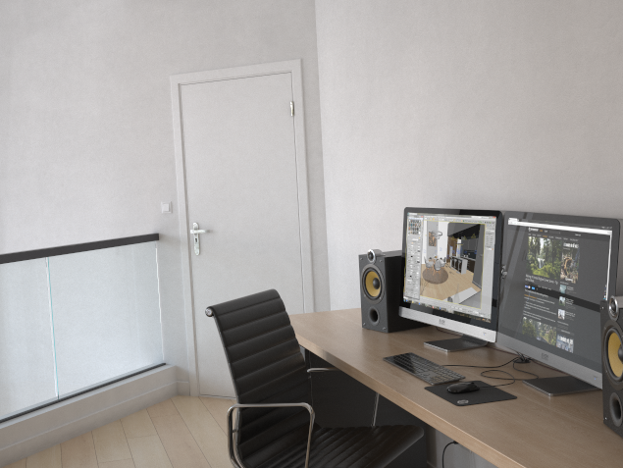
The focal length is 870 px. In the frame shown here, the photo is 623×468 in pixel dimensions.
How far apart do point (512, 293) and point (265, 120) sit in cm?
278

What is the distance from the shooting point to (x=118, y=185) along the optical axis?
5.97 meters

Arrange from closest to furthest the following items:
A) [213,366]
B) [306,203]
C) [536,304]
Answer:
[536,304] → [306,203] → [213,366]

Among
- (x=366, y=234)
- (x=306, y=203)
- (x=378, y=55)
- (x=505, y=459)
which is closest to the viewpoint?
(x=505, y=459)

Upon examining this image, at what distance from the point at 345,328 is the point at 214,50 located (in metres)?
2.39

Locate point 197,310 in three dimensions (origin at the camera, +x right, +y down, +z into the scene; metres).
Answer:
(-0.75, 0.51, 5.74)

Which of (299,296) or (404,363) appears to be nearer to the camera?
(404,363)

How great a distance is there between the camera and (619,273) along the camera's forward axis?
91.3 inches

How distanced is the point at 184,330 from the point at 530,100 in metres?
3.42

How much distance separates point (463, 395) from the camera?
2645 millimetres

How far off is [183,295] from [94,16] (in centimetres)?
201

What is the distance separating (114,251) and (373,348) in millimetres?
2567

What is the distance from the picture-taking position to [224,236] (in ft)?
18.3

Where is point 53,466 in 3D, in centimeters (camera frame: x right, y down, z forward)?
(-134, 121, 450)

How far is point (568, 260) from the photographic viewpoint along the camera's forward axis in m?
2.57

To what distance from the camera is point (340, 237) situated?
16.4ft

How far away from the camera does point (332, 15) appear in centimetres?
487

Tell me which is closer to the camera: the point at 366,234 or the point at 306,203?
the point at 366,234

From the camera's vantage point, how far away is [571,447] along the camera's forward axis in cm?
212

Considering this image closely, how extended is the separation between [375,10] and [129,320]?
2592mm

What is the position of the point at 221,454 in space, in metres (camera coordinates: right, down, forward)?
(-0.47, 1.16, 4.55)

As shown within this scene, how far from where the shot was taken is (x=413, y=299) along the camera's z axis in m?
3.58

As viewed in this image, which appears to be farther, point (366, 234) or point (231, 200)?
point (231, 200)
